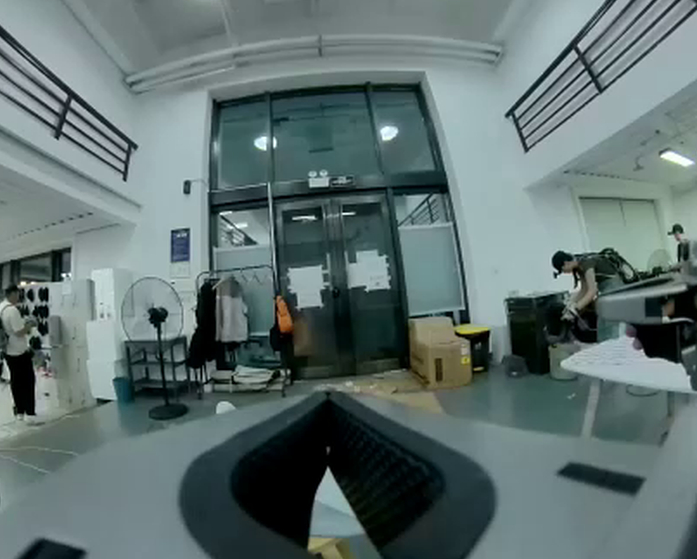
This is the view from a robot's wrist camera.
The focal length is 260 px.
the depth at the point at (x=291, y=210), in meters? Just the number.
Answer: 3.491
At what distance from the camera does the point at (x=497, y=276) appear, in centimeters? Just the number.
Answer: 335.5
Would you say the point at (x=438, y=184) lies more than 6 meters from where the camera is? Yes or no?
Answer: no
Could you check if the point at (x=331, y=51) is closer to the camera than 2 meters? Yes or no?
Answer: no
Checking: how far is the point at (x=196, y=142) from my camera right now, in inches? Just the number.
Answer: 122.9
